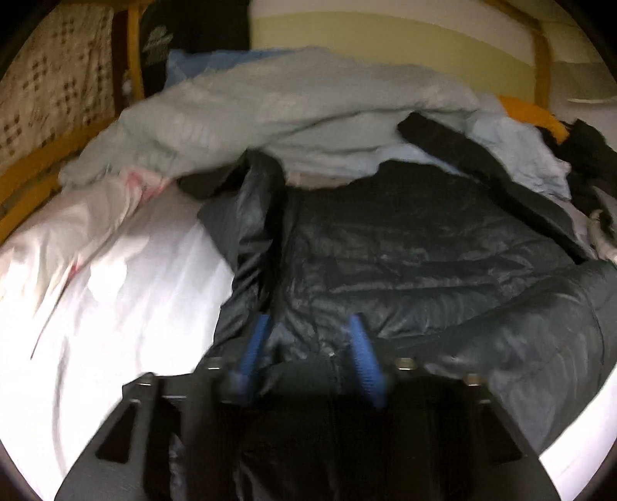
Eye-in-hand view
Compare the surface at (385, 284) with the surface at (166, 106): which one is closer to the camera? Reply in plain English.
The surface at (385, 284) is closer.
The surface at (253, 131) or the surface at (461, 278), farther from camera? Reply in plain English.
I'd go with the surface at (253, 131).
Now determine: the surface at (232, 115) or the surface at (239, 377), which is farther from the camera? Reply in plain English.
The more distant is the surface at (232, 115).
